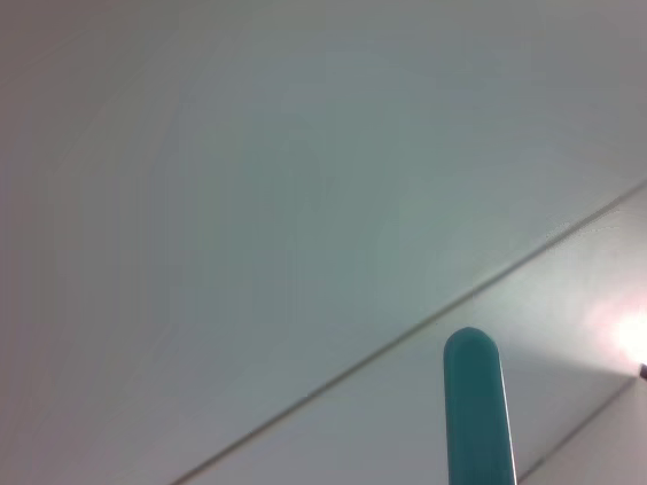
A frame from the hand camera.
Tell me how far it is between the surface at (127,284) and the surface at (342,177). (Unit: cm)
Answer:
16.7
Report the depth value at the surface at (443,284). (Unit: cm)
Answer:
63.8
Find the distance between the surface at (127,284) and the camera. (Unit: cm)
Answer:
42.3
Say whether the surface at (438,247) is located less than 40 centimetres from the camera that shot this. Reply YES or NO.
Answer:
NO
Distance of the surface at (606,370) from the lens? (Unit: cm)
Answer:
99.8
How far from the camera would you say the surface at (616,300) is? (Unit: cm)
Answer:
91.7
